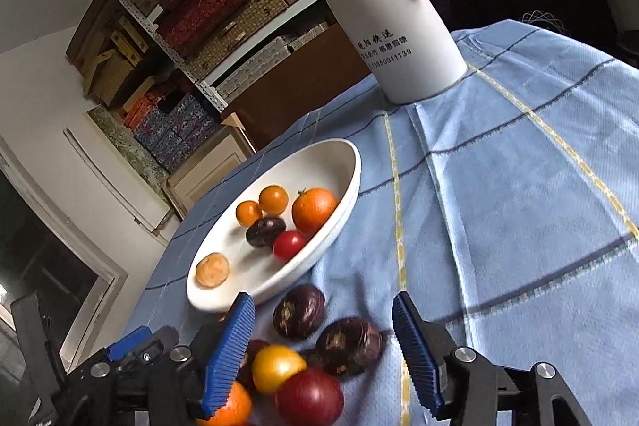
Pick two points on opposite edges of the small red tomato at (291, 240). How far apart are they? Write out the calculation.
True size ≈ 3.1 cm
Edge pixels: (276, 256), (300, 232)
Size in pixels = √((300 − 276)² + (256 − 232)²) = 34 px
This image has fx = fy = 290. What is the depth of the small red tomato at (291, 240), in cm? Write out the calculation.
Depth = focal length × true size ÷ size in pixels = 290 × 3.1 ÷ 34 = 26.4 cm
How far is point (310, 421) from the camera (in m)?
0.130
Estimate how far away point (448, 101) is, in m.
0.320
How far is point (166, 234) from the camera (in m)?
1.504
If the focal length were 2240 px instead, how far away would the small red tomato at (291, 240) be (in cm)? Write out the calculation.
Depth = focal length × true size ÷ size in pixels = 2240 × 3.1 ÷ 34 = 204.2 cm
